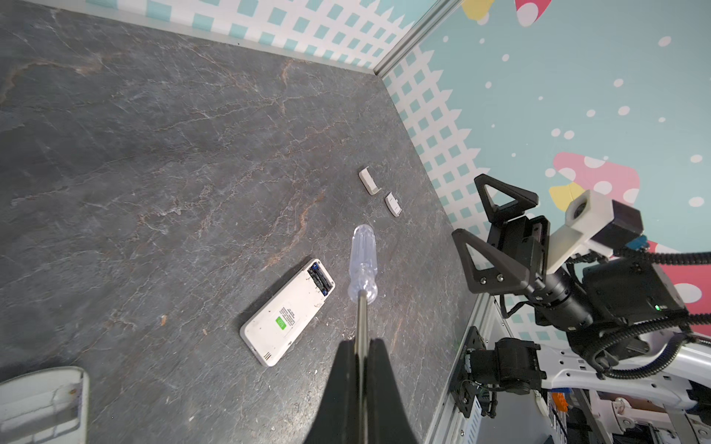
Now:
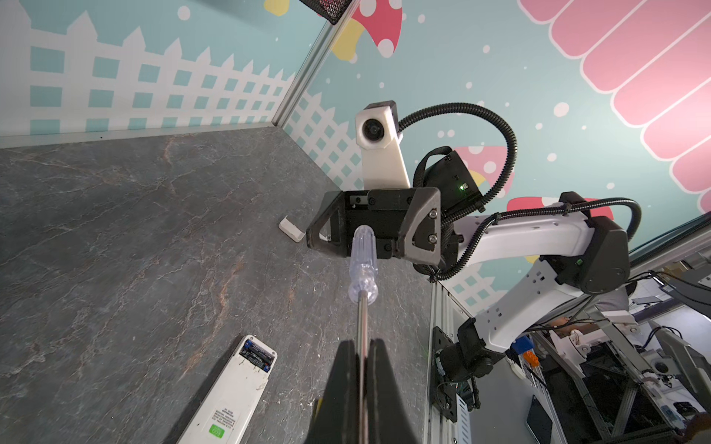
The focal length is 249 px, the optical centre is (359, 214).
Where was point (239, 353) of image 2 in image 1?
[307, 270]
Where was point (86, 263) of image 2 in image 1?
[215, 149]
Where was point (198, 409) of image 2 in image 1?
[270, 300]
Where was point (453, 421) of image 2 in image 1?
[465, 416]
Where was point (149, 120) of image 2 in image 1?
[276, 38]
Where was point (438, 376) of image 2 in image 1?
[463, 371]
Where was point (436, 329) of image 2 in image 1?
[473, 328]
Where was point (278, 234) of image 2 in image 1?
[356, 181]
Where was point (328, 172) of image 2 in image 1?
[413, 137]
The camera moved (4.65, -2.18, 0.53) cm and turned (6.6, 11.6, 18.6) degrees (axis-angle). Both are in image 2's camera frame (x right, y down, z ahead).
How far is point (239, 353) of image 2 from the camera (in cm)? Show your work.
In image 1: (307, 270)
Lens distortion: small, but non-square pixels can throw off triangulation
Depth by eye ≈ 31.9 cm
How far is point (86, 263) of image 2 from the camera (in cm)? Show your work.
In image 1: (215, 149)
Lens distortion: small
Without the rotation = (215, 149) rotated by (-6.6, -11.6, -18.6) degrees = (130, 235)
Shift in x = 130 − 86 = 44 px
Pixels from centre = 130 − 359 = -229 px
Depth = (focal length × move right − pixels from centre × move ahead) / shift = (249 × 4.65 − (-229) × 0.53) / 44 = (1157.85 − (-121.37)) / 44 = 1279.22 / 44 = 29.1 cm
